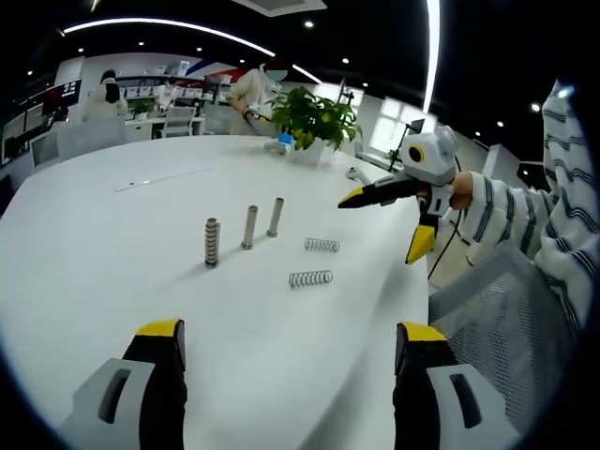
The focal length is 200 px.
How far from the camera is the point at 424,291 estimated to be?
0.880 ft

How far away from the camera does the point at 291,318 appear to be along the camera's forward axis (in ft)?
0.60

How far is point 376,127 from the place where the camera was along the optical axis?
4.59 m

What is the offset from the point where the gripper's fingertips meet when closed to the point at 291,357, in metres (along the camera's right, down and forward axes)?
(-0.007, 0.049, 0.031)

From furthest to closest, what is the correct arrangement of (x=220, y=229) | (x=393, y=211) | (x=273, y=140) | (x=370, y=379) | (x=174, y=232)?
(x=273, y=140) → (x=393, y=211) → (x=220, y=229) → (x=174, y=232) → (x=370, y=379)

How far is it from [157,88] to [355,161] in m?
4.43

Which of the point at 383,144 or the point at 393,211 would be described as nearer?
the point at 393,211

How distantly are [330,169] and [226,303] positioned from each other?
31.70 inches

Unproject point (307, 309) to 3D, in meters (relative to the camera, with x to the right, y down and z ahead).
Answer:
(0.013, 0.081, 0.197)

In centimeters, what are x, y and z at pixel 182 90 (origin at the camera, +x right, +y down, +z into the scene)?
(-303.6, -384.9, 367.7)

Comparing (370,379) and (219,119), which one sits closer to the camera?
(370,379)

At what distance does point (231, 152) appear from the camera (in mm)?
719

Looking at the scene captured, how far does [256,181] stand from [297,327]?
0.40 m

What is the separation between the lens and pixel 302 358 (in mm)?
148

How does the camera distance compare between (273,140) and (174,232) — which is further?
(273,140)

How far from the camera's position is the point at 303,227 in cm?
34.4

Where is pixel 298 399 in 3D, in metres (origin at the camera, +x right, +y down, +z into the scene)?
(0.003, 0.130, 0.114)

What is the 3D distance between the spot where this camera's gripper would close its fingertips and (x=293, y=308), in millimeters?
81

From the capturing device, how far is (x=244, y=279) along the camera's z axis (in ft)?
0.69

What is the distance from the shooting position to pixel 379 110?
14.431 ft

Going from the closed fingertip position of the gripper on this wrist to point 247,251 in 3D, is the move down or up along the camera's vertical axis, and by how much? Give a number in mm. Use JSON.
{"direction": "up", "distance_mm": 34}

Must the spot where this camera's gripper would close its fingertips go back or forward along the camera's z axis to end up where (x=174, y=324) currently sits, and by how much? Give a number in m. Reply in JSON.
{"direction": "back", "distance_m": 0.028}

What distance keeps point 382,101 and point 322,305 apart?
19.732 feet

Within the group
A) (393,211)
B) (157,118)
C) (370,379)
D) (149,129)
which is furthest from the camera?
(157,118)

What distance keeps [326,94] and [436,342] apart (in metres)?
6.26

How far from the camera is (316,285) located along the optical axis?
0.759 ft

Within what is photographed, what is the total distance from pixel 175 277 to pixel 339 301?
18.7 centimetres
